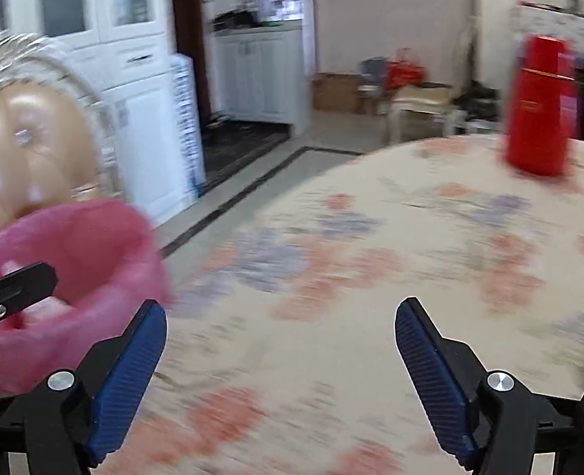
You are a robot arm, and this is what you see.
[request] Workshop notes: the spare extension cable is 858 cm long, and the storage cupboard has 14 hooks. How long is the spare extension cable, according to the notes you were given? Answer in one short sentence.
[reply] The spare extension cable is 858 cm long.
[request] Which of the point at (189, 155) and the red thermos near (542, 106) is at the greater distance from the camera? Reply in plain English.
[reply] The point at (189, 155) is further away.
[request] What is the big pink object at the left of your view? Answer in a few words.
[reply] A pink tub or basin
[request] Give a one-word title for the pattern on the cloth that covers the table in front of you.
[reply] Floral
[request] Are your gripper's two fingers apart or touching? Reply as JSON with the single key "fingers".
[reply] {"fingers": "apart"}
